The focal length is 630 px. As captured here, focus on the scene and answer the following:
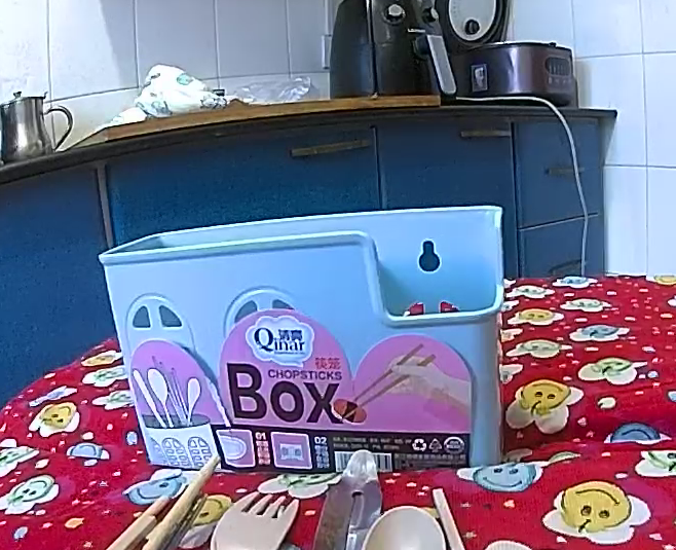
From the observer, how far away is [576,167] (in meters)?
1.424

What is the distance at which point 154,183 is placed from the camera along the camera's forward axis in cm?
81.7

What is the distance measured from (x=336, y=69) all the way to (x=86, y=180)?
2.573 feet

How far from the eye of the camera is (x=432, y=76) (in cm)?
130.8

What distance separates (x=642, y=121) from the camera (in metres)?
1.422

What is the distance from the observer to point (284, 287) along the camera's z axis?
10.38 inches

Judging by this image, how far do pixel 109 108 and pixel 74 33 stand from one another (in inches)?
7.36

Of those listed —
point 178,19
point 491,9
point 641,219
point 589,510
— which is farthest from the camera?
point 491,9

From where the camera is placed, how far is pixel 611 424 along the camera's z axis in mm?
290

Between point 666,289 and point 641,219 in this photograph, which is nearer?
point 666,289

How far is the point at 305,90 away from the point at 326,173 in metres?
0.307

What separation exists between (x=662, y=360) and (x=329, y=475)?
207 millimetres

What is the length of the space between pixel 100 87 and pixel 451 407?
1212 millimetres

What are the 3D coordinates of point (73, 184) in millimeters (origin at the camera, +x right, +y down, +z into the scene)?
(-339, -124, 749)

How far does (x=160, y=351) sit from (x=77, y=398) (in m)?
0.181

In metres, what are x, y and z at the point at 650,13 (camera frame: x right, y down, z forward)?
(0.719, -0.687, 1.340)

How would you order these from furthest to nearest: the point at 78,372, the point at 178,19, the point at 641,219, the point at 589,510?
the point at 641,219
the point at 178,19
the point at 78,372
the point at 589,510

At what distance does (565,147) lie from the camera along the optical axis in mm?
1390

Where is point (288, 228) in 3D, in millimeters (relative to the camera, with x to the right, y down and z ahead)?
(-26, -24, 325)

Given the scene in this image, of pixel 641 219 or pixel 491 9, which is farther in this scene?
pixel 491 9

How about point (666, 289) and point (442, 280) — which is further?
point (666, 289)

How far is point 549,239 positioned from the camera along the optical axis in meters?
1.389

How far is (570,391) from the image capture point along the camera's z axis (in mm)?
312
